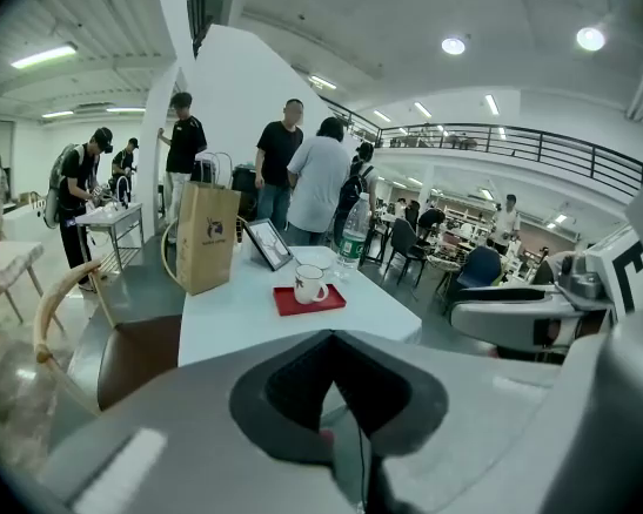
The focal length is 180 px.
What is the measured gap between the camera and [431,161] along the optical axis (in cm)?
353.7

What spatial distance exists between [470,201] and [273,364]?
17.147ft

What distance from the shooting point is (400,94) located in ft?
10.92

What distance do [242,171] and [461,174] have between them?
15.409 ft

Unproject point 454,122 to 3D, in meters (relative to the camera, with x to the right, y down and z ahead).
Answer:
(3.216, -3.226, 2.954)

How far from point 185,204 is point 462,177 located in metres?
5.16

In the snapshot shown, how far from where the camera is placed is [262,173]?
159.1 cm

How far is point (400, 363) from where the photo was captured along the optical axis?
0.07 meters

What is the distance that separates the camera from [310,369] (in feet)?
0.29

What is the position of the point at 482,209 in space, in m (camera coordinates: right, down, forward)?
(3.919, -1.097, 3.293)

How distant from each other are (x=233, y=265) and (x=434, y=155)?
4866 millimetres

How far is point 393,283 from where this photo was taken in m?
2.22

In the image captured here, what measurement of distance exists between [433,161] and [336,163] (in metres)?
3.94

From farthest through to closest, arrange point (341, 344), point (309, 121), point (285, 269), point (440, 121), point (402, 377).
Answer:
point (440, 121) > point (309, 121) > point (285, 269) > point (341, 344) > point (402, 377)

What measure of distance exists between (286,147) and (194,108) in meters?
2.06

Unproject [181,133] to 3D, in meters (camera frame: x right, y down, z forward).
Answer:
(-1.520, -1.288, 1.363)

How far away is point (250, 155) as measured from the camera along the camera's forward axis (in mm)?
2536

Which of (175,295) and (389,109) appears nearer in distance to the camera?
(175,295)

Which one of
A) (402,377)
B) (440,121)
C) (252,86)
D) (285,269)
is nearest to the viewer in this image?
(402,377)

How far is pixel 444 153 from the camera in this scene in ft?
10.55

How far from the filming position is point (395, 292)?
2015 mm

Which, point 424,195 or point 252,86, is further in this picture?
point 424,195

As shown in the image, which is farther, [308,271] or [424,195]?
[424,195]
